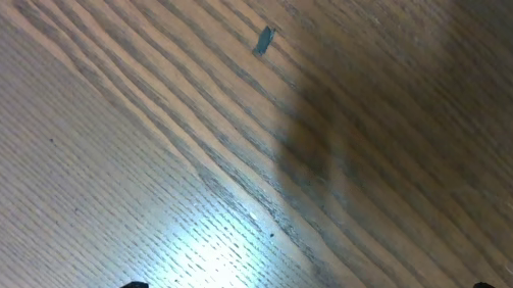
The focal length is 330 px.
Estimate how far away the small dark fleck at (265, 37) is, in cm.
16.5
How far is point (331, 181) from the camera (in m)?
0.172
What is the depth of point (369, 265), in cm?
17.7
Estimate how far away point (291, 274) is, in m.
0.180
